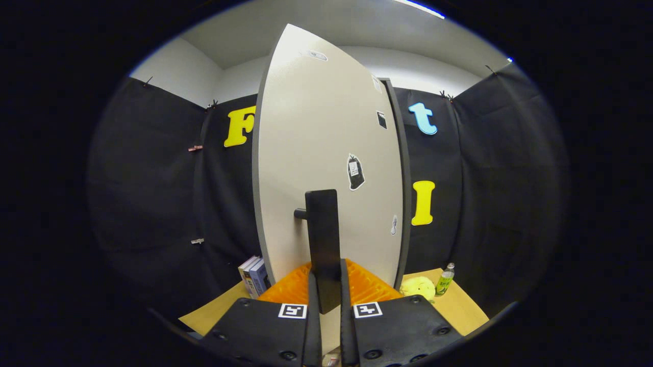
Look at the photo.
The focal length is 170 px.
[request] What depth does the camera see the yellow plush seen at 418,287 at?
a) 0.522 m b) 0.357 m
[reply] a
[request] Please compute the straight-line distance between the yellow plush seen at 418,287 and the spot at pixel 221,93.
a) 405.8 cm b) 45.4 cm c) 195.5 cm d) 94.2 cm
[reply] c
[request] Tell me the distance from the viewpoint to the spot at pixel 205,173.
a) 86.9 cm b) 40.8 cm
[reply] a
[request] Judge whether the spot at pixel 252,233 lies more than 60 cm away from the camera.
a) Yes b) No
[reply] a
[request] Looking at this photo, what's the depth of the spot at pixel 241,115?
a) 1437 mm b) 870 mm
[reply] b
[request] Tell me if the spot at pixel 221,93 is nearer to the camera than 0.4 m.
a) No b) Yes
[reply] a
